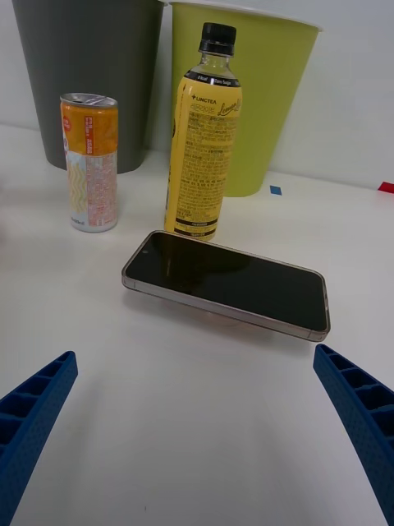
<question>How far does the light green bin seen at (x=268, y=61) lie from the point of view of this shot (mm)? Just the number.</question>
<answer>383</answer>
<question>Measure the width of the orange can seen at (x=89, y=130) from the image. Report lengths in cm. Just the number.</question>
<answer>4.9</answer>
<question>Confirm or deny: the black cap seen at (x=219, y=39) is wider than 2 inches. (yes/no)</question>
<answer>no</answer>
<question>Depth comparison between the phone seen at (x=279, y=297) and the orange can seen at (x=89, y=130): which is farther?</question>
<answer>orange can</answer>
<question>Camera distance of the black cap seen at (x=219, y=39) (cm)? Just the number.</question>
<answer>27.1</answer>
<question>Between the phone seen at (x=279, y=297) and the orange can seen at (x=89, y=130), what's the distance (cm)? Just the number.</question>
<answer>22.5</answer>
